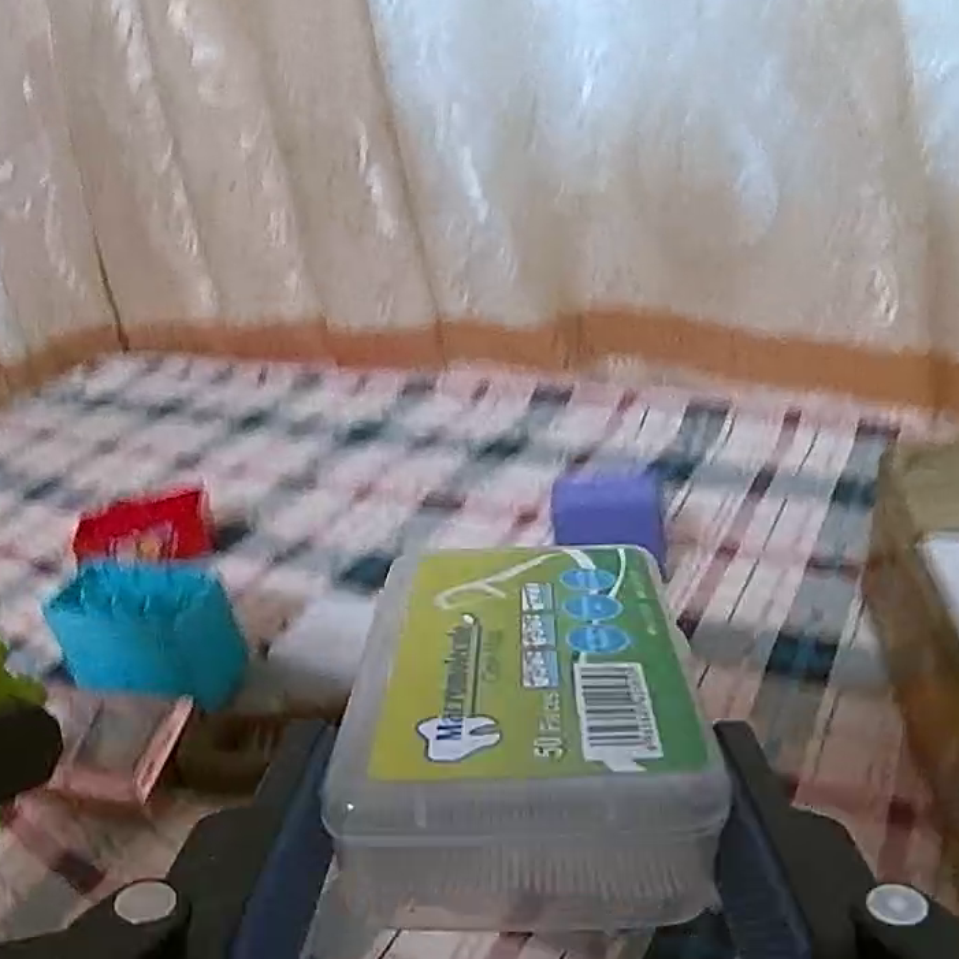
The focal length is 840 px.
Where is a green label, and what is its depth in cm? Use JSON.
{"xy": [527, 744], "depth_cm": 10.4}
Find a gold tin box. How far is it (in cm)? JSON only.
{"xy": [958, 676], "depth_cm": 18.3}
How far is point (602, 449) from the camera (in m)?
0.40
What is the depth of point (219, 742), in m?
0.24
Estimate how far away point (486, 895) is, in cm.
10.1
